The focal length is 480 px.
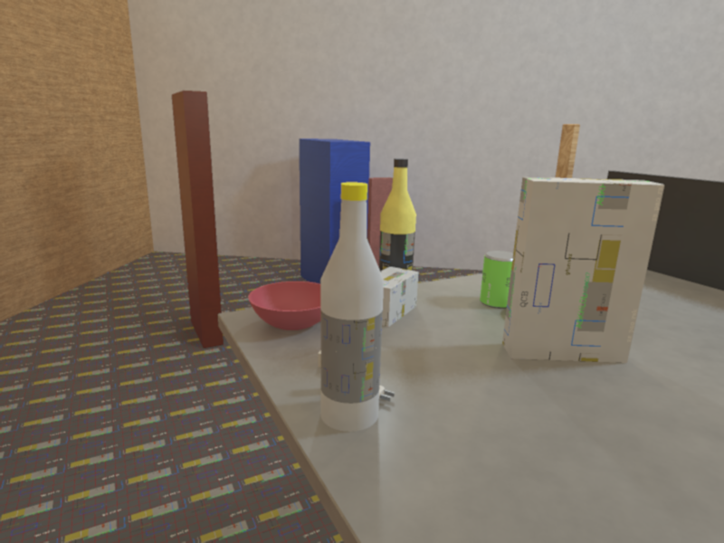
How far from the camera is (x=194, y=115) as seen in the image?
2361 millimetres

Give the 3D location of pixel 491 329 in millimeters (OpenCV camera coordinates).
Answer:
(247, 111, 905)

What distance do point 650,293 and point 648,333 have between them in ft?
0.900

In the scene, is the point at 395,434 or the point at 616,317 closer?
the point at 395,434

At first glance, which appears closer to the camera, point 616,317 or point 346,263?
point 346,263

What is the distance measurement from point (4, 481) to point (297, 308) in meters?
1.506

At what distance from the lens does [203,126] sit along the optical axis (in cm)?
239.4

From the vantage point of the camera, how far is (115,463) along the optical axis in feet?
5.868

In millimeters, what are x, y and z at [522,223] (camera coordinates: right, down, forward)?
(254, -75, 753)

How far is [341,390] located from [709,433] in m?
0.475

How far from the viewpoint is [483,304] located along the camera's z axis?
3.395ft

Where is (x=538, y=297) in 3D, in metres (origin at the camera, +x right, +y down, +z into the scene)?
(0.282, 0.041, 0.759)

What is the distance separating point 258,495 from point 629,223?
1.478m

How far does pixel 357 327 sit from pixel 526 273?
0.334 metres

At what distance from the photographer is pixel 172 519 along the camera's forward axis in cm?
154.4

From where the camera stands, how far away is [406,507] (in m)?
0.477

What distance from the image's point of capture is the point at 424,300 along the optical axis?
3.453 feet

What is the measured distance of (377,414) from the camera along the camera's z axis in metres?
0.619

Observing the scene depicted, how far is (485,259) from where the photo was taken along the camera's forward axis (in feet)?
3.313

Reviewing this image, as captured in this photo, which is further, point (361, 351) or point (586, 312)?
point (586, 312)

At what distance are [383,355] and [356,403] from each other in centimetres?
21.7

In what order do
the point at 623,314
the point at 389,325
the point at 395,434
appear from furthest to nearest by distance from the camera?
the point at 389,325 → the point at 623,314 → the point at 395,434

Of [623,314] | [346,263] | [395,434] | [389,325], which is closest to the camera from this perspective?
[346,263]
